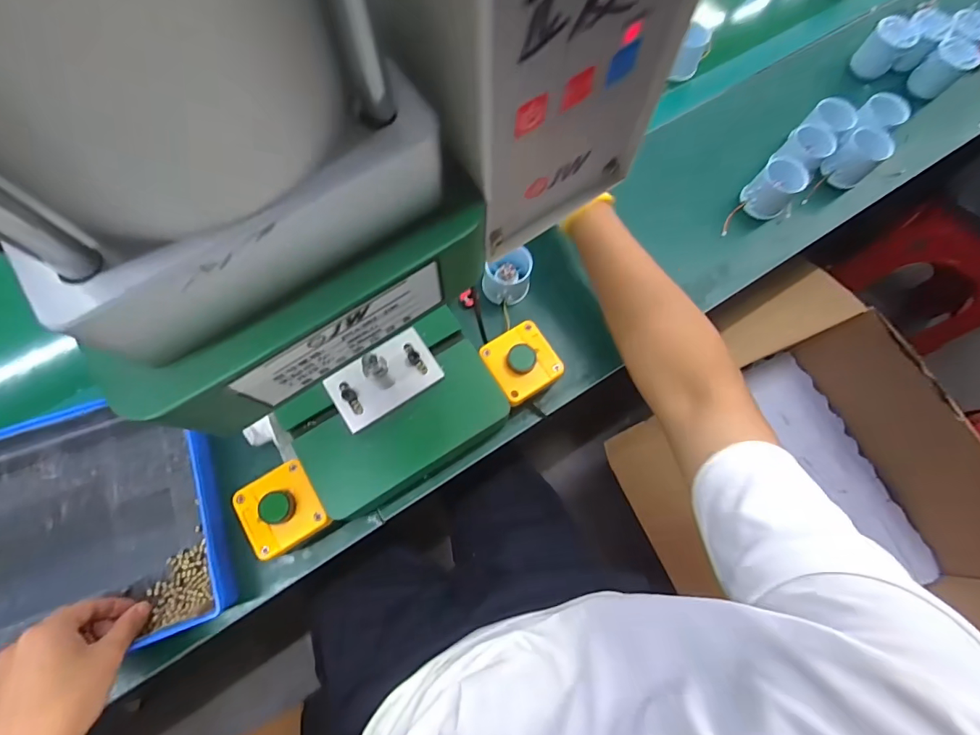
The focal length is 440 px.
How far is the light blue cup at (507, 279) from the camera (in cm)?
51.0
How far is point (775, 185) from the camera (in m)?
0.535
